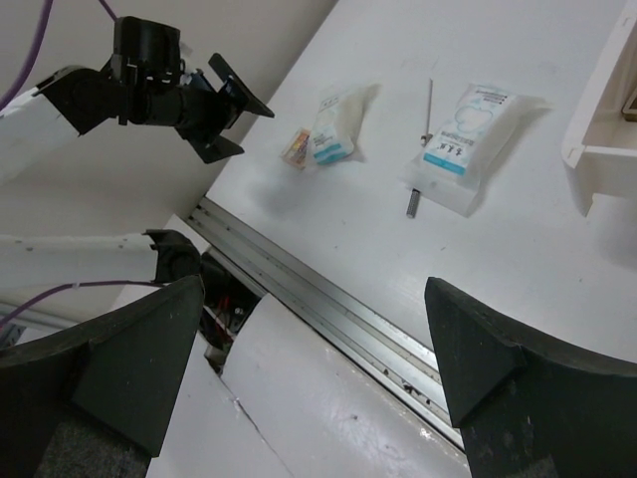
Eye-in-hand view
> Of the point at (249, 246) and the point at (228, 194), is the latter farther from the camera? Return JSON.
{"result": true}
> Distance of the point at (329, 164) from the lens (inches)? A rough figure will do. Return JSON.
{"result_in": 26}
> What depth would a depth sensor at the camera report for the point at (105, 359) (inches)? A rough figure will do. Return JSON.
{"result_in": 3}
> The point at (249, 246) from the point at (105, 359), distance (inches)? A rough figure will do. Return JSON.
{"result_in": 24}
> How much farther away does the point at (257, 340) sit than the point at (361, 339) (inches)? A rough figure will do. Return JSON.
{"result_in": 3}
